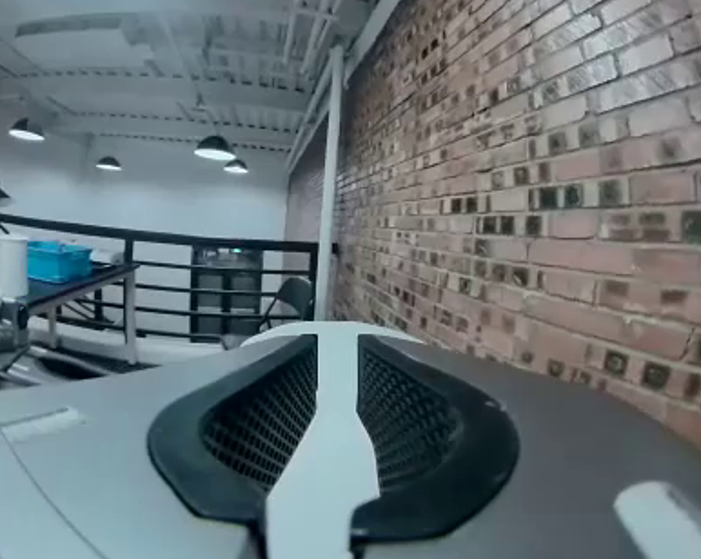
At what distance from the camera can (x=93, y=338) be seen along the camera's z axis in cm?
168.9

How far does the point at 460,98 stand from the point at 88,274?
74.45 inches

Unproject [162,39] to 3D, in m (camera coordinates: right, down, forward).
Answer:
(-1.837, -2.179, 1.621)

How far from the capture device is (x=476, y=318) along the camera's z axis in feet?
2.50

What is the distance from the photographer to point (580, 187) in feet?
1.45

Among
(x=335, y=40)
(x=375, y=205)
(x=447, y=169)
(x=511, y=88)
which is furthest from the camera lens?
(x=335, y=40)

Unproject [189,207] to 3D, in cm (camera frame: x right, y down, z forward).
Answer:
(-311.2, -125.3, 469.6)

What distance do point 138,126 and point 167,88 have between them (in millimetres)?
1995

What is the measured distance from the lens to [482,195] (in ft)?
2.33

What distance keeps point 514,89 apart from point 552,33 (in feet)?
0.56

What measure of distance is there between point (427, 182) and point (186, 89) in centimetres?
358.5

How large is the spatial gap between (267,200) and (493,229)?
16.490 ft

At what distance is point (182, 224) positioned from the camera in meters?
4.74

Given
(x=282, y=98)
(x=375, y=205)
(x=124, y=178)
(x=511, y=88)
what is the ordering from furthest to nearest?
(x=124, y=178) > (x=282, y=98) > (x=375, y=205) > (x=511, y=88)

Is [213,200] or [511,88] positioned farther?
[213,200]

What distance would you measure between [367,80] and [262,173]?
3974 mm

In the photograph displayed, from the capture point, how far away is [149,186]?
4.36 metres

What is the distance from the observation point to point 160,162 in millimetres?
4291

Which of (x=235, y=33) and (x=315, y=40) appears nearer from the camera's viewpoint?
(x=315, y=40)

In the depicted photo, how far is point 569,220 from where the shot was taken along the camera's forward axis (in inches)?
18.85

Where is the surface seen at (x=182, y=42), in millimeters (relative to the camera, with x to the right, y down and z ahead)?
(-1651, -2178, 1719)

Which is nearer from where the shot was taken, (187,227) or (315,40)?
(315,40)

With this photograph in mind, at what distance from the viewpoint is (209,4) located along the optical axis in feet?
3.85
